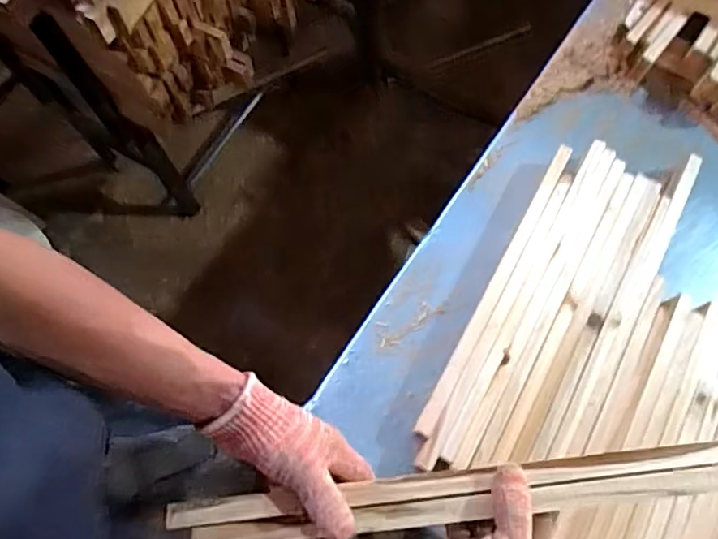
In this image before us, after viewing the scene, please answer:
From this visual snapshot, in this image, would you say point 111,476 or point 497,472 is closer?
point 497,472

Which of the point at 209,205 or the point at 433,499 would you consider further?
the point at 209,205

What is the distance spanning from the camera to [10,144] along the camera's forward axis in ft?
5.26

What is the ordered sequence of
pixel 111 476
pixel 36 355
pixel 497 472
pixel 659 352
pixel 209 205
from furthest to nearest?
pixel 209 205
pixel 659 352
pixel 111 476
pixel 497 472
pixel 36 355

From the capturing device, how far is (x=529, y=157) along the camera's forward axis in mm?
817

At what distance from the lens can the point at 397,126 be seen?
1560 millimetres

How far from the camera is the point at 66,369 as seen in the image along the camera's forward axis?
41.2 centimetres

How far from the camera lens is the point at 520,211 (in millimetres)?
794

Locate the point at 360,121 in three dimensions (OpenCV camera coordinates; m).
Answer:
(0.005, -0.418, 1.583)

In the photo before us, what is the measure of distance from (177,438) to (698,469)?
0.49 m

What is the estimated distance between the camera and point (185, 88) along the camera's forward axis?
3.356 ft

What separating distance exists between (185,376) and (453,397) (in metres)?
0.38

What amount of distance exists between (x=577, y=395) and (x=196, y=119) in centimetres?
135.3

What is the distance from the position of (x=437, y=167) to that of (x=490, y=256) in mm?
776

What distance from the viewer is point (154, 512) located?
573 millimetres

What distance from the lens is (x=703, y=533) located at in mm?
612

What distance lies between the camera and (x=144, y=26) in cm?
85.8

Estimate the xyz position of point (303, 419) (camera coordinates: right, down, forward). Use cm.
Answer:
(-4.6, 12.4, 46.2)

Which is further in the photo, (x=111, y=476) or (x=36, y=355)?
(x=111, y=476)

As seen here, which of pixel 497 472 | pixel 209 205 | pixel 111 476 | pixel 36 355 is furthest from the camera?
pixel 209 205

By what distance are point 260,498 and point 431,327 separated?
372 mm

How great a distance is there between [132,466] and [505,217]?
1.851 ft

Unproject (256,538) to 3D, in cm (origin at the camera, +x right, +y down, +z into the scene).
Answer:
(-8.3, 21.9, 45.3)
